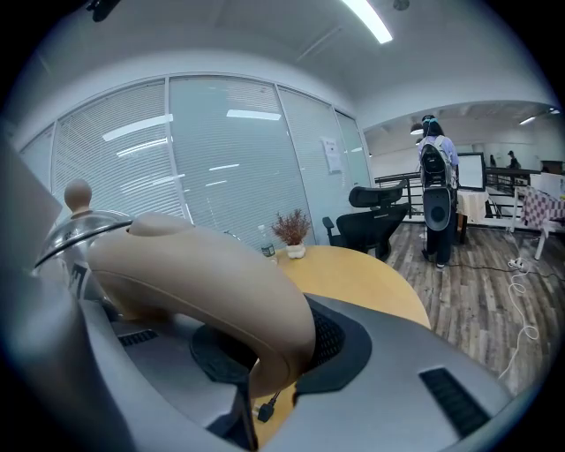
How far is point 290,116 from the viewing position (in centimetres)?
120.2

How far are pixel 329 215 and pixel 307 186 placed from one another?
1.577ft

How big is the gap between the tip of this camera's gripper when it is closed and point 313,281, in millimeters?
436

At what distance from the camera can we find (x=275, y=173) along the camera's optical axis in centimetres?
113.1

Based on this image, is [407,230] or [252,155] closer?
[252,155]

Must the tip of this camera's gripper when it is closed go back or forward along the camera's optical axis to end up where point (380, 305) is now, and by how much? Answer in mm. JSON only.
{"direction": "forward", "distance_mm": 184}

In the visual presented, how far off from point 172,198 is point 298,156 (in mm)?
1172

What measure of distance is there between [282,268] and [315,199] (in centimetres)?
99.9

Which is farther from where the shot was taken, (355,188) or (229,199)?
(229,199)

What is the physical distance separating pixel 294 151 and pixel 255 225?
33.38 inches

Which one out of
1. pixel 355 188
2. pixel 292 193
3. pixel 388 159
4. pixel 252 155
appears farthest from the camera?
pixel 388 159

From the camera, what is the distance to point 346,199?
71.55 inches

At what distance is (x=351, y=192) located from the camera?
678 mm

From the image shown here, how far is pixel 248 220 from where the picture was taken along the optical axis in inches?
39.92

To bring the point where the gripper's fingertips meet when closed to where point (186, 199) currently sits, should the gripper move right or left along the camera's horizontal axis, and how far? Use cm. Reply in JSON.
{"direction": "left", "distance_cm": 62.7}

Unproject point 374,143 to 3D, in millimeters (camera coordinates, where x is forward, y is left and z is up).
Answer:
(2524, -2218, 2020)

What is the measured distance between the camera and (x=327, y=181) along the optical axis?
1553 mm

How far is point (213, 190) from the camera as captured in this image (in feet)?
2.816

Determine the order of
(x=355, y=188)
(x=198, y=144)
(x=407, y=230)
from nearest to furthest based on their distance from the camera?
(x=355, y=188), (x=198, y=144), (x=407, y=230)

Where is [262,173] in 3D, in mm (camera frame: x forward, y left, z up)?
(1062, 166, 449)

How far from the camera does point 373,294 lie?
1.103 feet

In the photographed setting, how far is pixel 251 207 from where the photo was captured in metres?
1.022

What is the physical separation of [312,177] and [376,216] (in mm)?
883

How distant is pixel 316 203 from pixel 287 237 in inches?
35.14

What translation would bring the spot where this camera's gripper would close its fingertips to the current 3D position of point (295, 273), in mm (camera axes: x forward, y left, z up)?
(476, -64, -154)

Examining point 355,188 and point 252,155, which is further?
point 252,155

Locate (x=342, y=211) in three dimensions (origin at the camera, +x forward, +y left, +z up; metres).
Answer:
(1.746, -0.822, 0.219)
